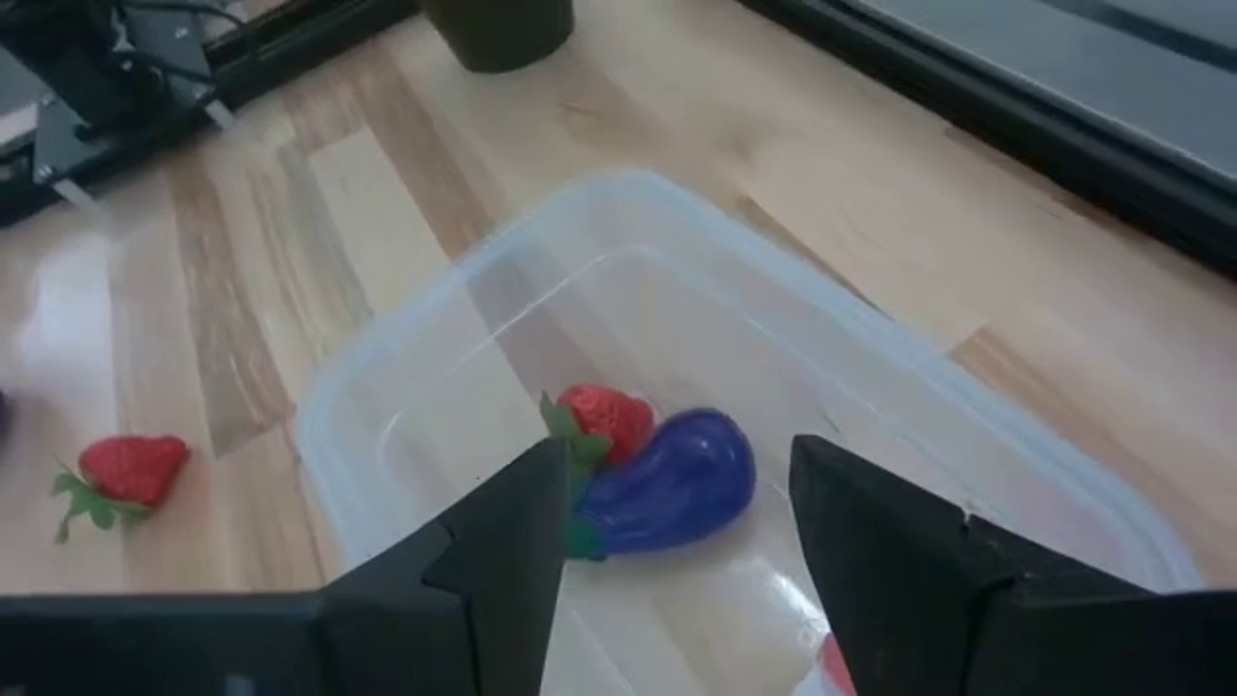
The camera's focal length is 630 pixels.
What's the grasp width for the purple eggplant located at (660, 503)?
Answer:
Close to 0.030 meters.
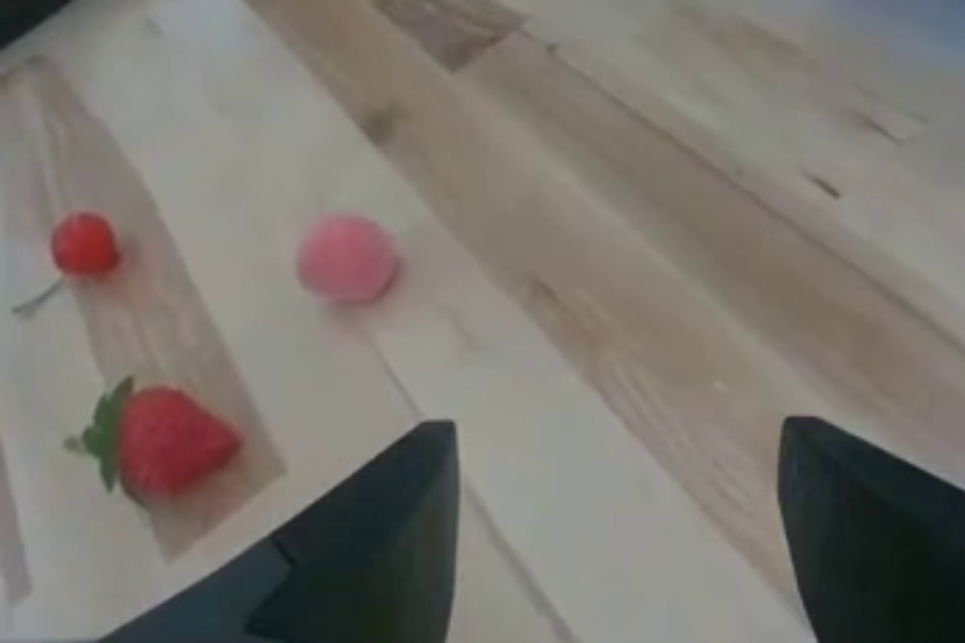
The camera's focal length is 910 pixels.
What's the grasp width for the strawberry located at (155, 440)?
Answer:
Close to 0.039 meters.
